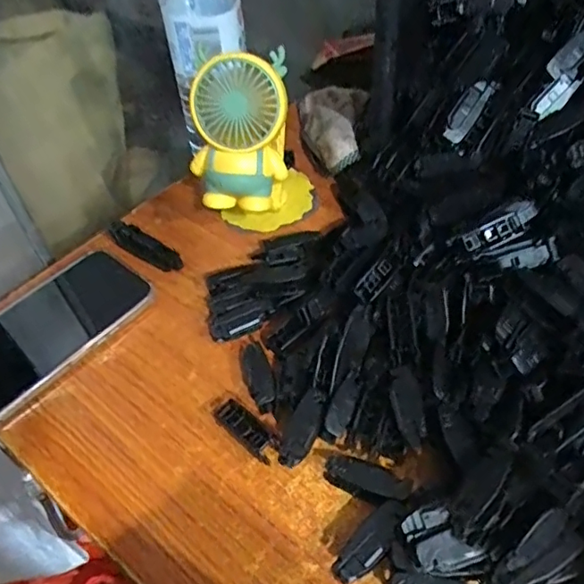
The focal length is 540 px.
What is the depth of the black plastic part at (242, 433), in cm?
34.0
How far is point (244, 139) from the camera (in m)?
0.383
